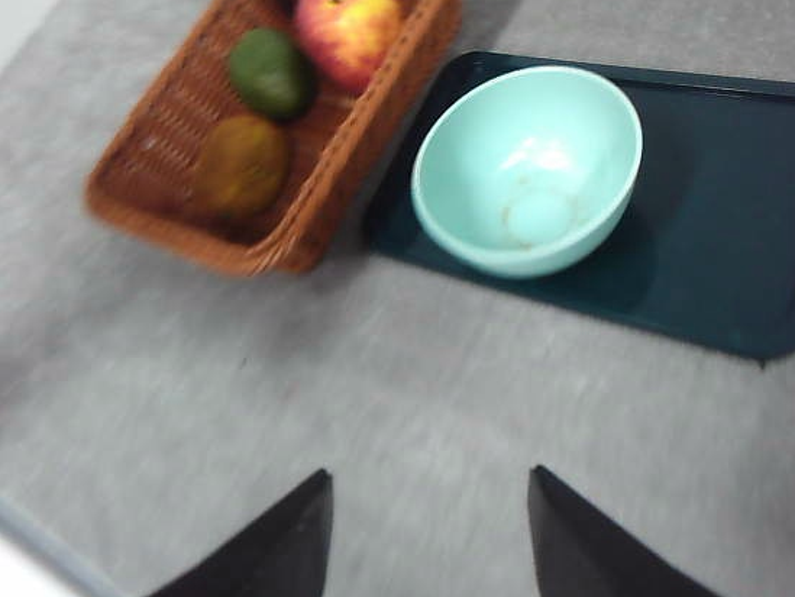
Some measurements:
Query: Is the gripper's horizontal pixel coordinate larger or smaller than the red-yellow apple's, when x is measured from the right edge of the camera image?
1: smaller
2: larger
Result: 1
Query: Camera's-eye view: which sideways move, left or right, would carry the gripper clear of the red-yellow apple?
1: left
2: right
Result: 2
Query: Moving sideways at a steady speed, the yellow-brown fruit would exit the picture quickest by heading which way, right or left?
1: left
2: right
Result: 1
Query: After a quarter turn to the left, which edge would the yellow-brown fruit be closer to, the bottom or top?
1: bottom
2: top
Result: 1
